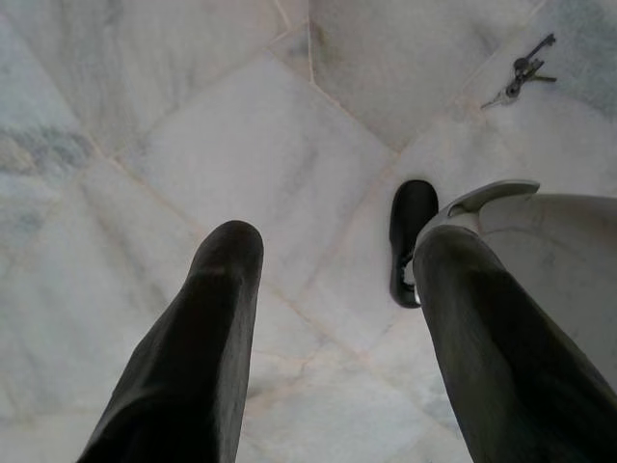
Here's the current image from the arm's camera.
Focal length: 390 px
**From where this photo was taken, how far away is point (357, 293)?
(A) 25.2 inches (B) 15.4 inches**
(A)

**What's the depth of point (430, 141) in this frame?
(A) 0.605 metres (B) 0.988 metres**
(A)

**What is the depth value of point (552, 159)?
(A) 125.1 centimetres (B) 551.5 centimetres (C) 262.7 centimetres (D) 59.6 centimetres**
(D)

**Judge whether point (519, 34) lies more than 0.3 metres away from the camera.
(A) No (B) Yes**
(B)

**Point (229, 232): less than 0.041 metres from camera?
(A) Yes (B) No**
(B)

